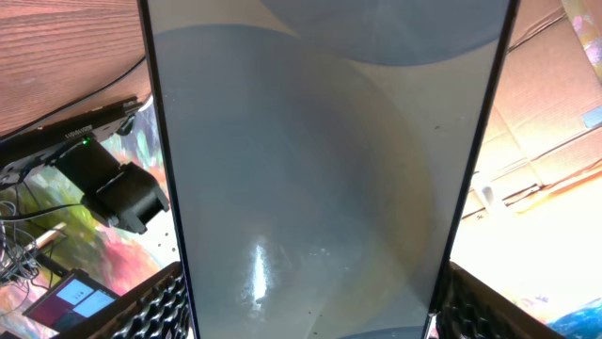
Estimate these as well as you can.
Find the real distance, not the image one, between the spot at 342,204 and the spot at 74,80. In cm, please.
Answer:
39.3
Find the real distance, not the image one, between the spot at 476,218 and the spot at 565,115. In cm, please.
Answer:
36.5
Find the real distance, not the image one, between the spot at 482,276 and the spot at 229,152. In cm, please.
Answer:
118.5
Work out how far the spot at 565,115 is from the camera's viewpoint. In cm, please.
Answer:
78.4
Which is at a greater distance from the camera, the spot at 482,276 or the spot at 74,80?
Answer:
spot at 482,276
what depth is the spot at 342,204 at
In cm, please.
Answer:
8.0
